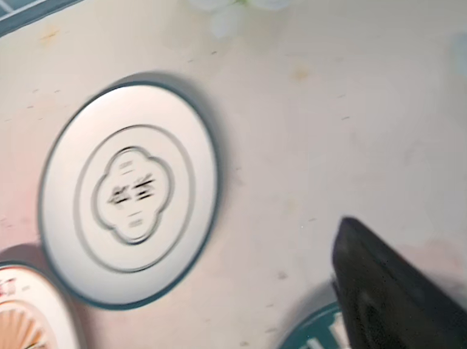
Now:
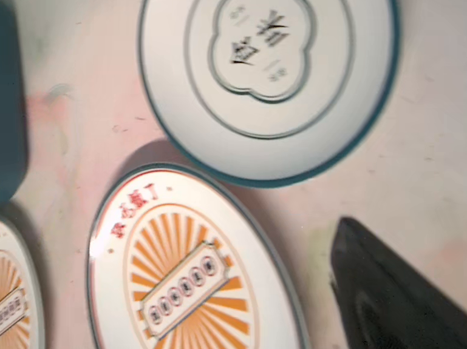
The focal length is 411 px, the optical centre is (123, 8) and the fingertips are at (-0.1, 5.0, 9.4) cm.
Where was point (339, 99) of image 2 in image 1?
[166, 256]
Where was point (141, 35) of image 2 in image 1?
[53, 152]
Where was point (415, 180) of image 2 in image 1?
[194, 335]
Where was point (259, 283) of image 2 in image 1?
out of view
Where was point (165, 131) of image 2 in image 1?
[41, 237]
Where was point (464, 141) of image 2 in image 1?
[230, 314]
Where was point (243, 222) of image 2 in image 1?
[71, 334]
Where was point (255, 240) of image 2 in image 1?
out of view
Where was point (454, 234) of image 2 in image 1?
out of view
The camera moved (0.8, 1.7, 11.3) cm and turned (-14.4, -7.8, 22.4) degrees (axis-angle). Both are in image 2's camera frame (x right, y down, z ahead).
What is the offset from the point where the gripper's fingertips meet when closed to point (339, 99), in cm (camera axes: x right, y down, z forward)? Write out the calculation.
Same point in image 1: (166, 256)
Lens distortion: small, but non-square pixels can throw off triangulation
Depth by eye ≈ 24.4 cm
Right of the camera ≈ 12.8 cm
Down from the camera ≈ 5.0 cm
From the fingertips = (right, down, depth) − fingertips = (12.8, 5.0, 24.4) − (-0.1, 5.0, 9.4) = (12.9, 0.0, 15.0) cm
Between the fingers? no
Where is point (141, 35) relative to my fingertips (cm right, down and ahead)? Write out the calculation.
Same point in image 1: (53, 152)
Lens distortion: small, but non-square pixels can throw off triangulation
Depth by eye ≈ 35.8 cm
Right of the camera ≈ 1.6 cm
Down from the camera ≈ 2.2 cm
From the fingertips = (right, down, depth) − fingertips = (1.6, 2.2, 35.8) − (-0.1, 5.0, 9.4) = (1.7, -2.8, 26.4) cm
Between the fingers? no
